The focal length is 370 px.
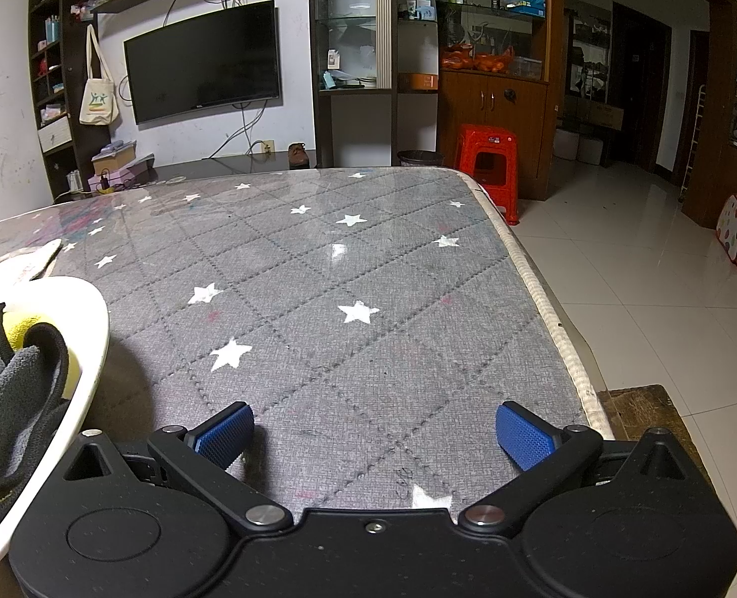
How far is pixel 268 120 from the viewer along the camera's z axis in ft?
6.578

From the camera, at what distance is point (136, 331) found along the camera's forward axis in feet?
0.659

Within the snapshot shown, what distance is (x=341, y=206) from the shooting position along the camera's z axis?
348mm

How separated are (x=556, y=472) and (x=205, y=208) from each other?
1.289 ft

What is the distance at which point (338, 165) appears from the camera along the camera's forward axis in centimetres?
199.5

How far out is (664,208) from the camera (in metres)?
2.414

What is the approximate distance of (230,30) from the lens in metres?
1.636

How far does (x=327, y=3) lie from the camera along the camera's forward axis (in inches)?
57.55

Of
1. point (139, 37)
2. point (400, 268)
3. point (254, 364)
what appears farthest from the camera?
point (139, 37)

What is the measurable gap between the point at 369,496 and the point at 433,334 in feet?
0.319

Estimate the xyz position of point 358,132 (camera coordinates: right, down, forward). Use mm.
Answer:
(-57, -896, 1881)

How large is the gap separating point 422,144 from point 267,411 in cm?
207.8

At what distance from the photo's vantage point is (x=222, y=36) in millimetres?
1654

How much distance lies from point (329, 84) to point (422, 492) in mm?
1826

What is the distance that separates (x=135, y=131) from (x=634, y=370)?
119.29 inches

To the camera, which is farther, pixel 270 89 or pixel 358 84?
pixel 270 89

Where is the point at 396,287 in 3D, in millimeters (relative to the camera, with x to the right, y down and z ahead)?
(17, -7, 233)

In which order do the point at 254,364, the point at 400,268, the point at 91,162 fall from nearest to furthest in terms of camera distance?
the point at 254,364 → the point at 400,268 → the point at 91,162

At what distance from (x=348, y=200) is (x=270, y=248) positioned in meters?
0.114

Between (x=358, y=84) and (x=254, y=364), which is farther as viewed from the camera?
(x=358, y=84)

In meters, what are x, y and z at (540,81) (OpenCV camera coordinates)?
(1.013, -1.309, 1.788)

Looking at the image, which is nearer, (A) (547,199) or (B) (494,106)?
(B) (494,106)

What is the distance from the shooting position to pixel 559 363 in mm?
174
